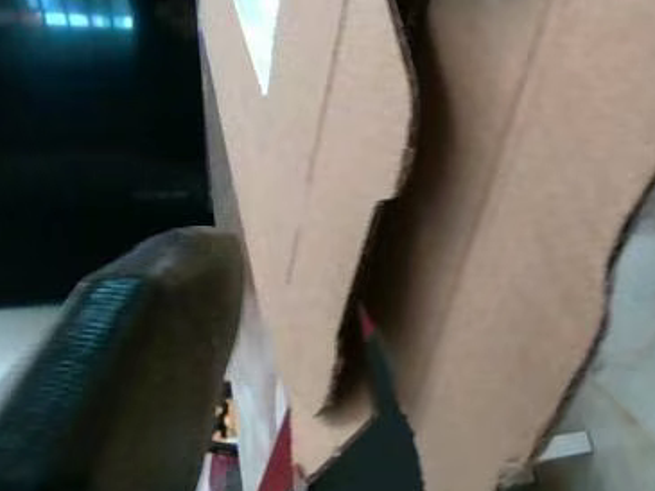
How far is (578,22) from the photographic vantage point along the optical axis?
0.068 meters

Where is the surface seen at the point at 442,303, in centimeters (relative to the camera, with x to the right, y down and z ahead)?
(1.6, 0.8, 10.1)

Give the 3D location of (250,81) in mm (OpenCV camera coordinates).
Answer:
(-20, -44, 195)

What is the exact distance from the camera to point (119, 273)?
3.10 inches

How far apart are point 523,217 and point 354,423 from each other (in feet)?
0.189

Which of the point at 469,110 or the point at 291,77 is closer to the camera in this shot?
the point at 469,110

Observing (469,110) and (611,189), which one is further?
(469,110)

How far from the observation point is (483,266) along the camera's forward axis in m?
0.090

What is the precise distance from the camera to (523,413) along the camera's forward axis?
0.085m

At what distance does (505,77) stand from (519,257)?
0.069ft

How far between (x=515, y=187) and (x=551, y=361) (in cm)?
2.0

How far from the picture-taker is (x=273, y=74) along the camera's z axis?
0.171 metres

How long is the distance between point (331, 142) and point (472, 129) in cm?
3.7

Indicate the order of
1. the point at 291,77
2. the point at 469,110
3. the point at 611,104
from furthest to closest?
1. the point at 291,77
2. the point at 469,110
3. the point at 611,104

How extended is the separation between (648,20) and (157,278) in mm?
54

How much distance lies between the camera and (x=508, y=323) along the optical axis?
0.086 metres

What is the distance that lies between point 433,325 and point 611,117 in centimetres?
4.7

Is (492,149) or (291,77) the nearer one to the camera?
(492,149)

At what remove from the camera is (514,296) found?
0.276 ft

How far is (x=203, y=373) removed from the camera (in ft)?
0.290

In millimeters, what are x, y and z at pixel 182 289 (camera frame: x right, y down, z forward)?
(-15, 5, 81)

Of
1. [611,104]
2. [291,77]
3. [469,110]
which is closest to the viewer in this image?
[611,104]

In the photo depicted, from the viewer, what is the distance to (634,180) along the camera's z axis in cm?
6.4
